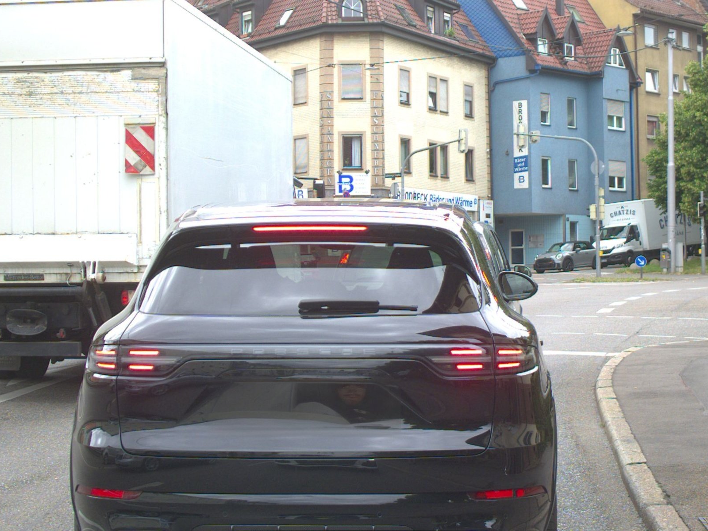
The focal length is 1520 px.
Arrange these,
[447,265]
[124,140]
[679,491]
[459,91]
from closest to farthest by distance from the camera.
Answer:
[447,265]
[679,491]
[124,140]
[459,91]

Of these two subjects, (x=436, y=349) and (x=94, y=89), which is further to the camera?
(x=94, y=89)

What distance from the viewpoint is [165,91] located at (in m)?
12.6

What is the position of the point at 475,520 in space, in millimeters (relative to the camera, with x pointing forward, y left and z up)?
(5469, -437, -913)

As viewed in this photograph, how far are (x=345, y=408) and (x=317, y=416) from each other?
4.8 inches

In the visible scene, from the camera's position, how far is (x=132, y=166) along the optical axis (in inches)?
489

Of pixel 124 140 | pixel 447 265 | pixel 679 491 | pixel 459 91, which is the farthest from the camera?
pixel 459 91

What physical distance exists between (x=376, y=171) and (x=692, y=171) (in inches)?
553

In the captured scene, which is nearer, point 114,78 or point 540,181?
point 114,78

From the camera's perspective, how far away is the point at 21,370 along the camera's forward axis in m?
14.7

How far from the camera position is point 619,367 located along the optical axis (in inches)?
615

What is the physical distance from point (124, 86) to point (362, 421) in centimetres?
772

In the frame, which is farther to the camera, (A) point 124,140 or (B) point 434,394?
(A) point 124,140

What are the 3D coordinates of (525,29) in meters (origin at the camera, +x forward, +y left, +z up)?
(78.43, -8.84, 12.12)

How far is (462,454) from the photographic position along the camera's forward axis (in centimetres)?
562

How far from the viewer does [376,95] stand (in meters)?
69.1

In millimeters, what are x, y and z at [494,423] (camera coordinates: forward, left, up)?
(5631, -519, -581)

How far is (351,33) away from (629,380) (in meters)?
56.1

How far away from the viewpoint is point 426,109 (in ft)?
236

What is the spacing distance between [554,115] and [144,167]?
67125 mm

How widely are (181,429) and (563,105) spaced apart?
74.8 m

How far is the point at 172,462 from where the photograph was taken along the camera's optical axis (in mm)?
5567

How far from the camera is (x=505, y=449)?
5.63 m
